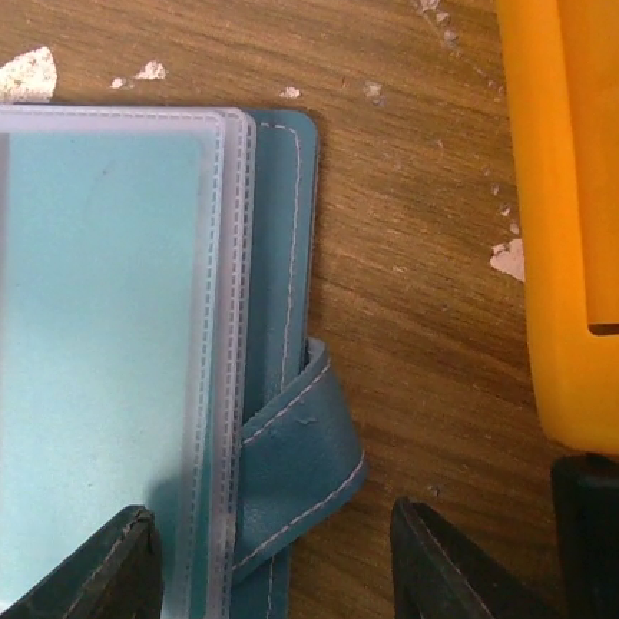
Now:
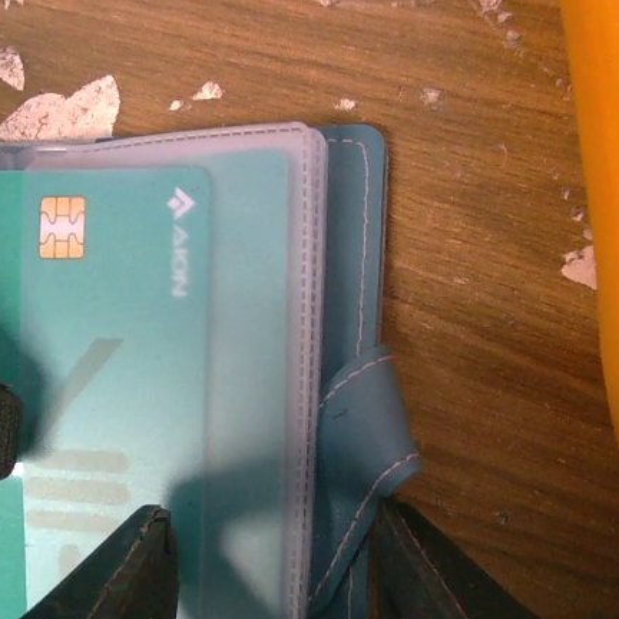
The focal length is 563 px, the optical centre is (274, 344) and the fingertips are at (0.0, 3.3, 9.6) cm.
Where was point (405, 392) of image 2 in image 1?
[347, 375]
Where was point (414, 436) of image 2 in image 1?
[355, 418]
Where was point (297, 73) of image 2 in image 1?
[242, 58]
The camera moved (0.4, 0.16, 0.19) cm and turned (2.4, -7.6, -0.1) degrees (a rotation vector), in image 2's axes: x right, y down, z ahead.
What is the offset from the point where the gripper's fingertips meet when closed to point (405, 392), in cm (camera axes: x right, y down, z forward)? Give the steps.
In image 1: (347, 375)
Lens distortion: small
Without the rotation = (347, 375) rotated by (-2.4, 7.6, 0.1) degrees = (425, 400)
Shift in x = 425 − 405 = 20 px
Pixels from centre = 425 − 274 = 151 px
Depth = (focal length × move right − pixels from centre × move ahead) / shift = (563 × 0.4 − 151 × 0.19) / 20 = (225.2 − 28.69) / 20 = 196.51 / 20 = 9.8 cm
Right of the camera = (x − centre x) × depth / focal length = (405 − 274) × 9.8 / 563 = 2.3 cm
Down from the camera = (y − centre y) × depth / focal length = (392 − 344) × 9.8 / 563 = 0.8 cm
Offset = (right, down, depth) − fingertips = (2.3, 0.8, 9.8) − (0.0, 3.3, 9.6) = (2.3, -2.5, 0.2) cm
If I closed now, would that point be between the fingertips? no
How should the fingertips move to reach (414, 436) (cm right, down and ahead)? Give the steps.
In image 1: (355, 418)
Lens distortion: small
Without the rotation = (355, 418) rotated by (-2.4, 7.6, 0.1) degrees = (434, 445)
Shift in x = 434 − 414 = 20 px
Pixels from centre = 434 − 274 = 160 px
Depth = (focal length × move right − pixels from centre × move ahead) / shift = (563 × 0.4 − 160 × 0.19) / 20 = (225.2 − 30.4) / 20 = 194.8 / 20 = 9.7 cm
Right of the camera = (x − centre x) × depth / focal length = (414 − 274) × 9.7 / 563 = 2.4 cm
Down from the camera = (y − centre y) × depth / focal length = (436 − 344) × 9.7 / 563 = 1.6 cm
Offset = (right, down, depth) − fingertips = (2.4, 1.6, 9.7) − (0.0, 3.3, 9.6) = (2.4, -1.7, 0.1) cm
If I closed now, would that point be between the fingertips? maybe
